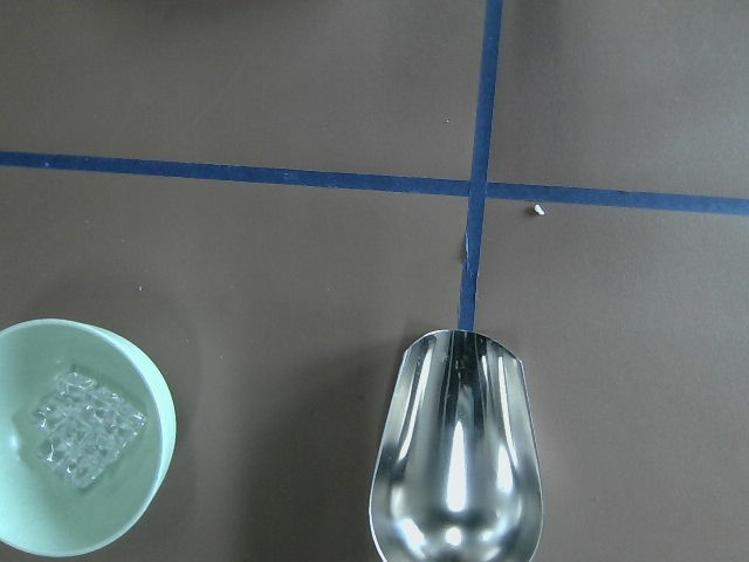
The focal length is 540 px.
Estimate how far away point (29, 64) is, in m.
0.37
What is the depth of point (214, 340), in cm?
35.6
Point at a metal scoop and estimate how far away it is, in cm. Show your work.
Pixel: (457, 485)
Endpoints: (380, 446), (534, 446)
Size in the image = 534 − 380 = 154 px
Real size ≈ 9.1 cm
Depth = focal length × real size / size in the image = 540 × 9.1 / 154 = 31.9 cm
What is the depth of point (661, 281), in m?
0.33
